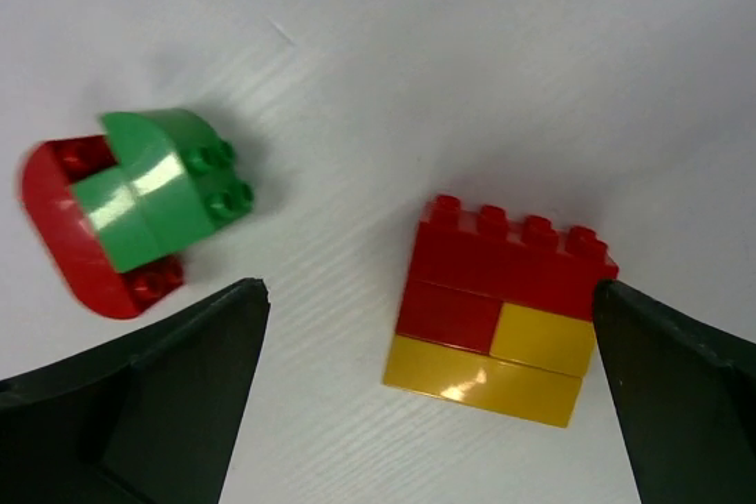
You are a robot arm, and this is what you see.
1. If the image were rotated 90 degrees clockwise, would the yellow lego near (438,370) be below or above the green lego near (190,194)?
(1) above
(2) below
(2) below
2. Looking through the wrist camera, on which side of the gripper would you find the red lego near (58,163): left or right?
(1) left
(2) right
(1) left
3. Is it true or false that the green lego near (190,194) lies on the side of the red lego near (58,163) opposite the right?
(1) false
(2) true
(1) false
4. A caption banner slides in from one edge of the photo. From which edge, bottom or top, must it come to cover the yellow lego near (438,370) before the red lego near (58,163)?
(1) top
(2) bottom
(2) bottom
